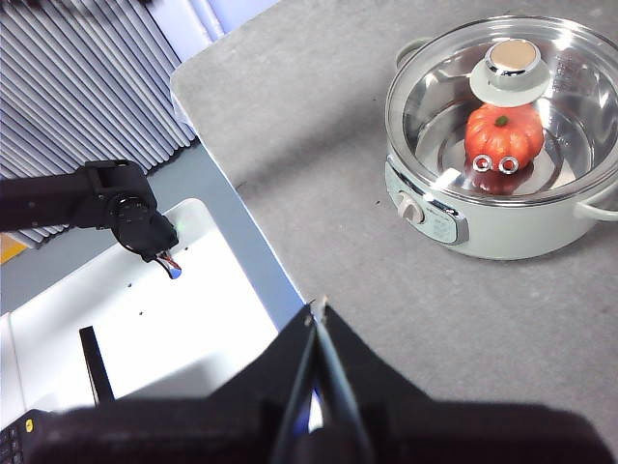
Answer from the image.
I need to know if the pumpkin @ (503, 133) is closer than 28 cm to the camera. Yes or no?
No
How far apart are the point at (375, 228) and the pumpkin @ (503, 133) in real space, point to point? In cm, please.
18.7 cm
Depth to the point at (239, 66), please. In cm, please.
77.4 cm
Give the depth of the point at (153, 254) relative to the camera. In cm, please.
60.6 cm
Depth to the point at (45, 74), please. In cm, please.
133.8 cm
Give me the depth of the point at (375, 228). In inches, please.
22.0 in
